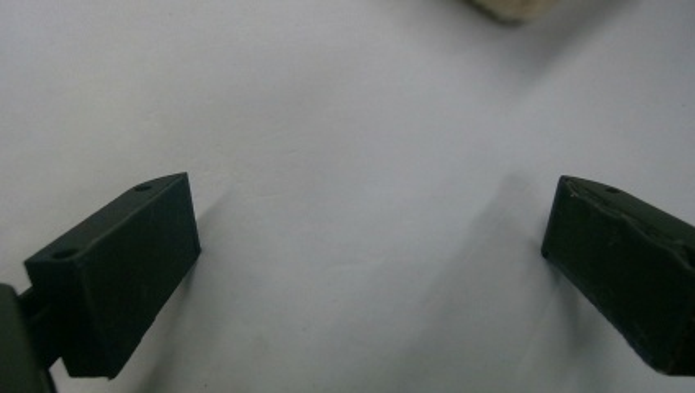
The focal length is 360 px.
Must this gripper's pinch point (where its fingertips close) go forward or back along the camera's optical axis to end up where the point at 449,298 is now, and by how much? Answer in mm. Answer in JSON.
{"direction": "back", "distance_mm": 20}

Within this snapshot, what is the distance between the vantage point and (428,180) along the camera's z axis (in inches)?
4.13

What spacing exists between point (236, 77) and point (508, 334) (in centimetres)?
11.1

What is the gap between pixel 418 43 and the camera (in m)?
0.127

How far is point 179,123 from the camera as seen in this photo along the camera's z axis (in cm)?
11.1

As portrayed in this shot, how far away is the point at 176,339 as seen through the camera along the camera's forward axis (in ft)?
0.282

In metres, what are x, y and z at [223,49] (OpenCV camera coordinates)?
(-0.043, -0.051, 0.124)

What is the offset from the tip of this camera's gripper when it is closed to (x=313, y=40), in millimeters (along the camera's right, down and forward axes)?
(-22, -58, 15)

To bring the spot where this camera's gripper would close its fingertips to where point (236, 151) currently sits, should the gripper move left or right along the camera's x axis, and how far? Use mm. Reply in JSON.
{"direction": "left", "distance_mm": 43}

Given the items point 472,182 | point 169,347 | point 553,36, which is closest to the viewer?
point 169,347

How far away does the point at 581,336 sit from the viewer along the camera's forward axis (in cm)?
8.8

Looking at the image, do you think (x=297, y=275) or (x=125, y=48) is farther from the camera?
(x=125, y=48)

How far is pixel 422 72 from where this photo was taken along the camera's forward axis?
0.122 m

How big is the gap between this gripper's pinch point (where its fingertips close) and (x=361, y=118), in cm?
2.7

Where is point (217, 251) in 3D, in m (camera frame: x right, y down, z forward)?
(-0.035, 0.015, 0.095)

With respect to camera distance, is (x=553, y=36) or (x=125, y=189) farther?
(x=553, y=36)

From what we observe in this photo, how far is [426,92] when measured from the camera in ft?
0.388

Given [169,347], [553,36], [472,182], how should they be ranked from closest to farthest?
[169,347] < [472,182] < [553,36]

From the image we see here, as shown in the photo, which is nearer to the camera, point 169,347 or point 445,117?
point 169,347

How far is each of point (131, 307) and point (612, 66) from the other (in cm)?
16.1

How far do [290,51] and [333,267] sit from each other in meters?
0.077

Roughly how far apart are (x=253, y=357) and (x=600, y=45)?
0.156m

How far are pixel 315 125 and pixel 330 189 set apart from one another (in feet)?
0.074

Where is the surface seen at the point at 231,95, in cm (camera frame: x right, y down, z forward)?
(-3.8, -3.3, 11.6)

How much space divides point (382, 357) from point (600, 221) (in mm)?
56

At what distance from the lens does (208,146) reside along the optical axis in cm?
10.8

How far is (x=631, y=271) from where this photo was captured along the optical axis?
62 mm
